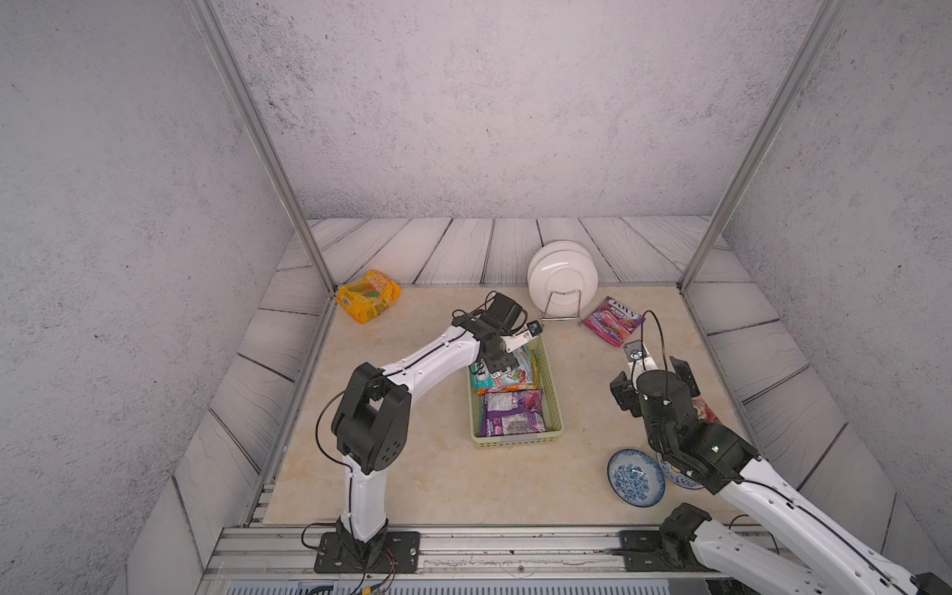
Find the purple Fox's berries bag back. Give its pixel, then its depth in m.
(505, 412), 0.886 m
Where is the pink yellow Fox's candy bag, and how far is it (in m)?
(534, 386), 0.947 m
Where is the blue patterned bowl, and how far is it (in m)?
(634, 477), 0.833 m
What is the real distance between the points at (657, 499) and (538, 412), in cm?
29.9
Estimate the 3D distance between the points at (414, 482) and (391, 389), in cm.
43.4
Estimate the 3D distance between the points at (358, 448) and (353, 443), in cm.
2.0
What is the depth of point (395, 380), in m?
0.523
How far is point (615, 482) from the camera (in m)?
0.821
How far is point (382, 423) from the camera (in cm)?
49.3
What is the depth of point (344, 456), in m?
0.550
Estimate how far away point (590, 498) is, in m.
0.818
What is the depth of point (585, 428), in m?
0.919
